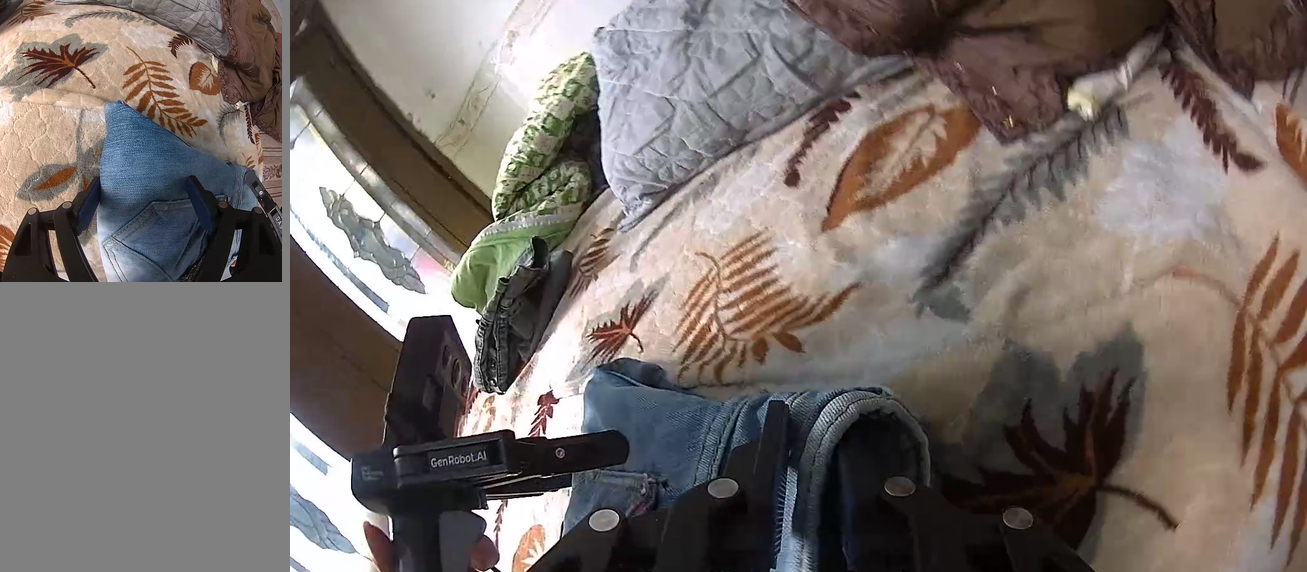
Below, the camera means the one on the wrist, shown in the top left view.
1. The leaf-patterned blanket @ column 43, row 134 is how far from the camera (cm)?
11.0
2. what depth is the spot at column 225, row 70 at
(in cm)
28.8
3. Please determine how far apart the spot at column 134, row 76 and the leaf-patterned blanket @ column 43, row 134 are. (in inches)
5.7
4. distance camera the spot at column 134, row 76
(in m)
0.180
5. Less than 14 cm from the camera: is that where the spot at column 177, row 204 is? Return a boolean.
true
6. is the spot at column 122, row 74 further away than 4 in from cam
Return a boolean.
true
